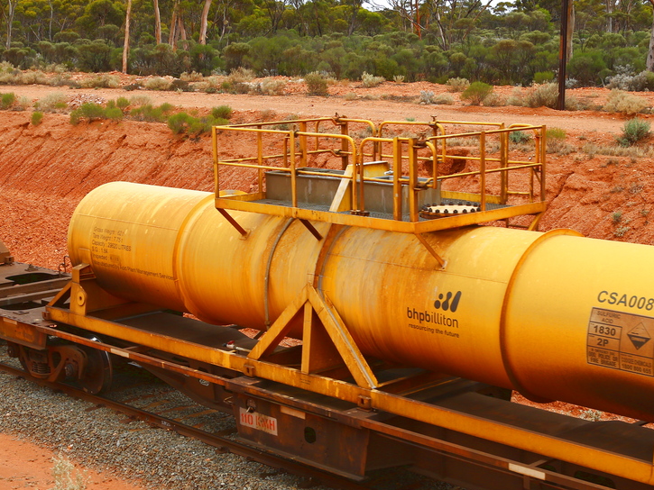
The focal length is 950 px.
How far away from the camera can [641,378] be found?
714cm

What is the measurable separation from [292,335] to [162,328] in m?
2.63

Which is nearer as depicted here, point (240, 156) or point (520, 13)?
point (240, 156)

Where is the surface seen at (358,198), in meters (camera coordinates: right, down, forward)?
(0.30, -0.44, 9.14)

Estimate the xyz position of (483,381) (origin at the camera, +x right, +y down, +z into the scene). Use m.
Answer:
(1.40, 1.22, 8.44)

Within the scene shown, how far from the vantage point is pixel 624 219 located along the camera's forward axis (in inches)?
673

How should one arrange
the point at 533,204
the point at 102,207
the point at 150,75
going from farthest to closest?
the point at 150,75 → the point at 102,207 → the point at 533,204

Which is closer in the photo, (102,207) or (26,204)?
(102,207)

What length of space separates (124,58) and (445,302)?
46.0m

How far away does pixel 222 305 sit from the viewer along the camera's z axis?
10.6 metres

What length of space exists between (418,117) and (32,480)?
20.8m

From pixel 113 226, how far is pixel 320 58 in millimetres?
36273

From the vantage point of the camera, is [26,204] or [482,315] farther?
[26,204]

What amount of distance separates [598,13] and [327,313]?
58.7 meters

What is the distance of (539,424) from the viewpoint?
27.9 feet

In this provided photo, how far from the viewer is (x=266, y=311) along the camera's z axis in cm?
1002

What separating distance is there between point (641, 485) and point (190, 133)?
823 inches

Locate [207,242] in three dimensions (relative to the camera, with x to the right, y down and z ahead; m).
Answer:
(-1.33, -0.02, 10.64)

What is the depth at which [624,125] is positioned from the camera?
23.3m

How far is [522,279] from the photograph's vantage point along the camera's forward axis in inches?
313

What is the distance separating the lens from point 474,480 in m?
8.31

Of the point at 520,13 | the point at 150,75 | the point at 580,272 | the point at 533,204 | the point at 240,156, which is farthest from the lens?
the point at 520,13

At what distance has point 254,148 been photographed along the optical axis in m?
25.0
